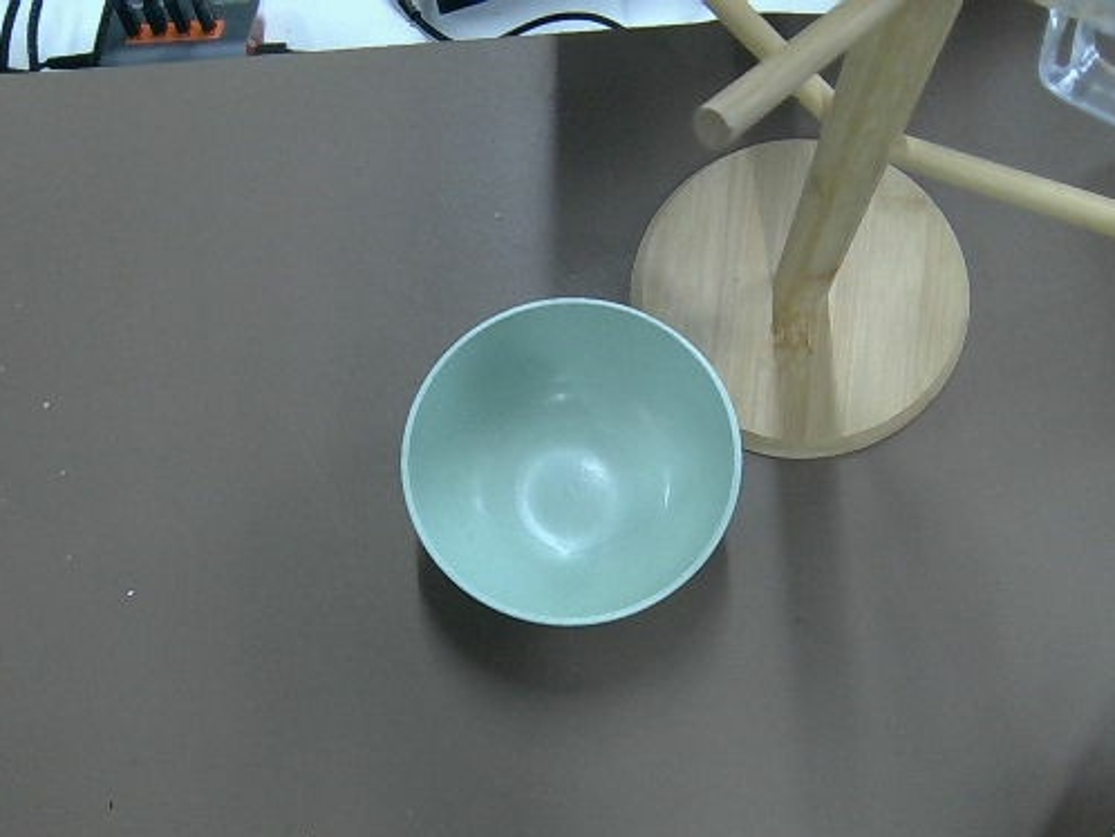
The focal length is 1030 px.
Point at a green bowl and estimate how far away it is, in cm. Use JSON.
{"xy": [572, 464], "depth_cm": 45.4}
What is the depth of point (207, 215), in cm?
50.4
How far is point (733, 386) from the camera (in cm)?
45.8
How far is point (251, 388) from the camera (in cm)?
48.4
